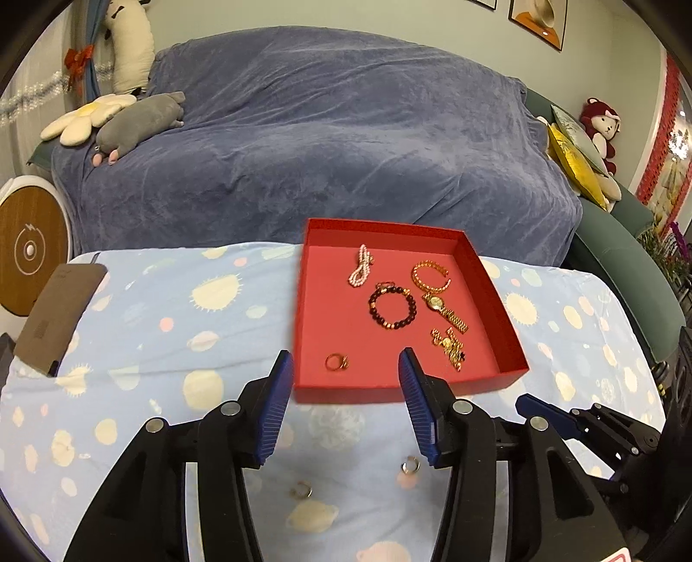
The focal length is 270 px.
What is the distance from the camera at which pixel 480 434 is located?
63mm

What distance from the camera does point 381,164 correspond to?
71.6 centimetres

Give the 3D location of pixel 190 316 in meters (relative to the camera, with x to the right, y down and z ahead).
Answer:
(-0.188, 0.031, 0.282)

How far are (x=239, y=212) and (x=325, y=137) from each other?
1.178 ft

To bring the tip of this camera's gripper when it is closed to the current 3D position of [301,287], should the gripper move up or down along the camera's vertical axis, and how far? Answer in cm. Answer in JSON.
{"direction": "up", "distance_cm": 3.8}

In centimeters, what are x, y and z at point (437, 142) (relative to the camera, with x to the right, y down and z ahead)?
(34.4, -57.3, 87.8)

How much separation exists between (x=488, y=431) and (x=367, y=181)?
2.478ft

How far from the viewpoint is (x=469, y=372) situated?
27.6cm

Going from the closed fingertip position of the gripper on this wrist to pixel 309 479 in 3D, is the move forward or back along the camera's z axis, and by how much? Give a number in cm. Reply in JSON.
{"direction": "forward", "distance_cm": 5.7}

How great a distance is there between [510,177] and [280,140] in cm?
82.3

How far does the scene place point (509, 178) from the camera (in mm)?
793

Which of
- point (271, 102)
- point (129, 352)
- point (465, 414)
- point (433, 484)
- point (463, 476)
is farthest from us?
point (271, 102)

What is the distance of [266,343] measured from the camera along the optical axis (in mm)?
274

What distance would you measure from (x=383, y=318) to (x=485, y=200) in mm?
718

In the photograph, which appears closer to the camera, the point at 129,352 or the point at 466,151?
the point at 129,352

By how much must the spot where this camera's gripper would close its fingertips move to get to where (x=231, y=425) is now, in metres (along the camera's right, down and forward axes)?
(-0.035, 0.006, -0.062)

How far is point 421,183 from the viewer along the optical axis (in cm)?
74.3

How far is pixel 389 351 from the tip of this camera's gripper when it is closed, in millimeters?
168

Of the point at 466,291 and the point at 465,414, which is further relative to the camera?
the point at 466,291

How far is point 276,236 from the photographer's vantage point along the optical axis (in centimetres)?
79.2

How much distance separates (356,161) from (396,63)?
0.700 m

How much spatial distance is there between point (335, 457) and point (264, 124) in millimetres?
1058

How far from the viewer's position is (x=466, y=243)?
1.226ft

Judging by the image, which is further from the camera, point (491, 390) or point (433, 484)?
point (491, 390)

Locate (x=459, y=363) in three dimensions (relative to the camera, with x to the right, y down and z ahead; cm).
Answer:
(12.8, 8.3, 28.0)

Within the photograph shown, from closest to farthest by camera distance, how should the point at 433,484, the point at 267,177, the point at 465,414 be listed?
1. the point at 465,414
2. the point at 433,484
3. the point at 267,177

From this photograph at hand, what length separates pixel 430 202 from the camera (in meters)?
0.774
